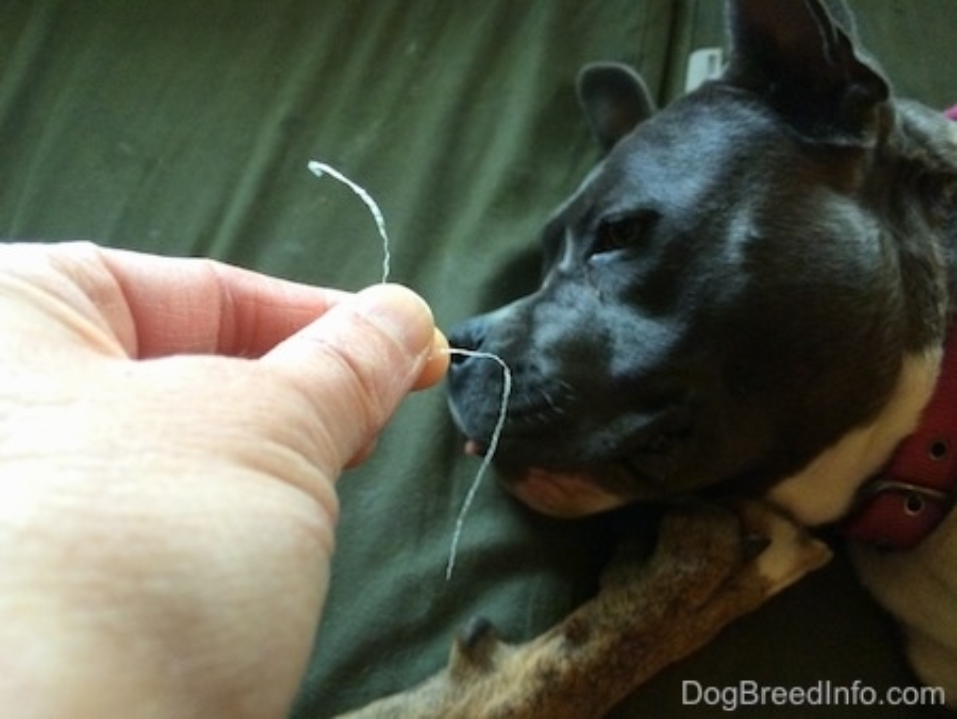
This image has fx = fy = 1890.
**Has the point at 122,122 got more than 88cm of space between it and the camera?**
No

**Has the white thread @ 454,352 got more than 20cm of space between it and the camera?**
Yes

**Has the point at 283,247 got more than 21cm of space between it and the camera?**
Yes

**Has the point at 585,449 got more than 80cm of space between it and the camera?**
No

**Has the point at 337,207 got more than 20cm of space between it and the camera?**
Yes

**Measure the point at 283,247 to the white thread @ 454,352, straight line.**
79mm

